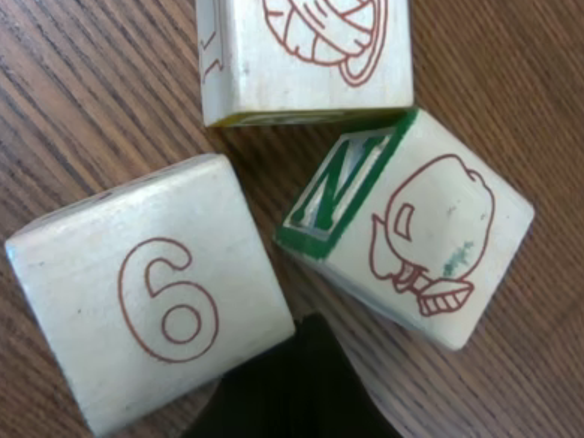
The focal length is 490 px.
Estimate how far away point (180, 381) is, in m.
0.066
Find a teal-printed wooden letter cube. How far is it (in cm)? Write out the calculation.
Location: (408, 220)
Edges: (361, 300), (464, 147)
Span in the image = sqrt((464 - 361)**2 + (300 - 147)**2) = 184 px
True span ~ 3.0 cm
Distance from the camera = focal length * true span / span in the image = 490 * 3.0 / 184 = 8.0 cm
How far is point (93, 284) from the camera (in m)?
0.062
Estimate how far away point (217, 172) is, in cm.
6.7
